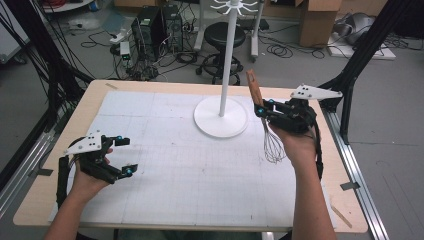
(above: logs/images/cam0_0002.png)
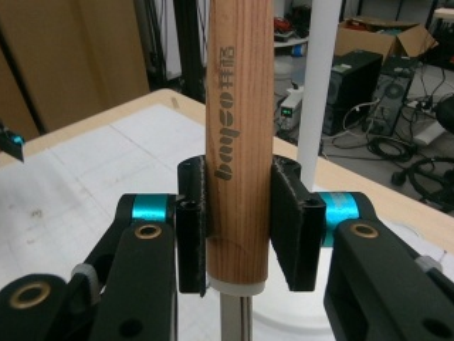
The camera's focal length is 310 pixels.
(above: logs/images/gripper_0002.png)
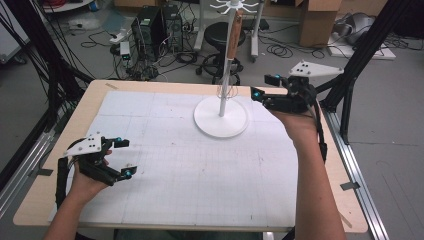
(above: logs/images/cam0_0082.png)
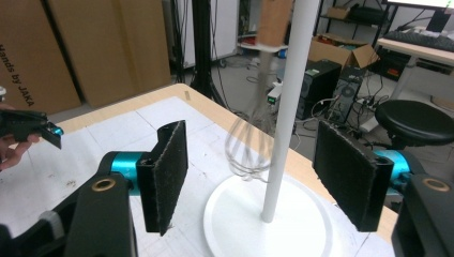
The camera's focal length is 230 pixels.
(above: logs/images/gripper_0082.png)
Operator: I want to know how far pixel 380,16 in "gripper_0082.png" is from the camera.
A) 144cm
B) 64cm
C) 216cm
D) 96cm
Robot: C)
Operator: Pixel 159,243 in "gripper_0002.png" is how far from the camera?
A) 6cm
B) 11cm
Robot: A)
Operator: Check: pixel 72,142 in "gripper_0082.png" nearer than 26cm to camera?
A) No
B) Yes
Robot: A)
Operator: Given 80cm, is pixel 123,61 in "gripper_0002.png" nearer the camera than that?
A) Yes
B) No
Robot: B)
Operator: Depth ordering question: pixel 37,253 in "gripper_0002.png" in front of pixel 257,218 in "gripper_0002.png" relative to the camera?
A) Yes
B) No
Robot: B)
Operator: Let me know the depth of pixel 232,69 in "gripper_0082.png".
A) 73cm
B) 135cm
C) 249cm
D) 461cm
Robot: C)
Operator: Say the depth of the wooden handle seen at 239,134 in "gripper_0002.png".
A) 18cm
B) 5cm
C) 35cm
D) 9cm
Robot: D)
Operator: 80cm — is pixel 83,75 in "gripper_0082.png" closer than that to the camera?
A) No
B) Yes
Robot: A)
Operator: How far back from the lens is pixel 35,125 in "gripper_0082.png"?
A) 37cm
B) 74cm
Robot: A)
